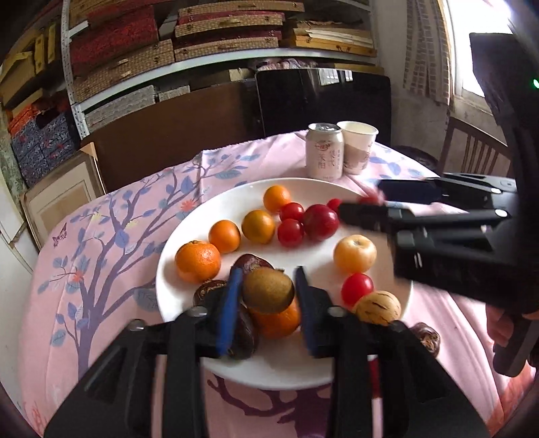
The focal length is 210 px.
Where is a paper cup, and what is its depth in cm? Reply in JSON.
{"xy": [360, 135], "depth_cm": 28.9}
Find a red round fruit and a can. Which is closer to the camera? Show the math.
Red round fruit: at (290, 233), depth ≈ 21.9 cm
Can: at (324, 140), depth ≈ 28.9 cm
Compare the depths: 21.9 < 28.9
Closer: red round fruit
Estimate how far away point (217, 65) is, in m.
0.851
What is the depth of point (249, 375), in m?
0.113
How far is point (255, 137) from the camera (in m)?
1.018
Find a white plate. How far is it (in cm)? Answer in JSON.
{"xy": [281, 364], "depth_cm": 13.1}
